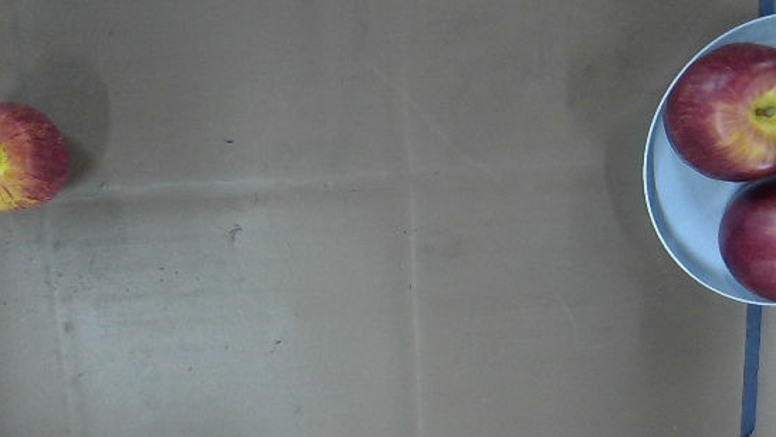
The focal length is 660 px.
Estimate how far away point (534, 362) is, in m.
0.460
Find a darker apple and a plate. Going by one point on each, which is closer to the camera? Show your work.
Darker apple: at (742, 108), depth ≈ 35.7 cm
Plate: at (685, 200), depth ≈ 42.5 cm
Compare the depths: 35.7 < 42.5
Closer: darker apple
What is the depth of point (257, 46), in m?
0.428
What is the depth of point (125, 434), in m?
0.477
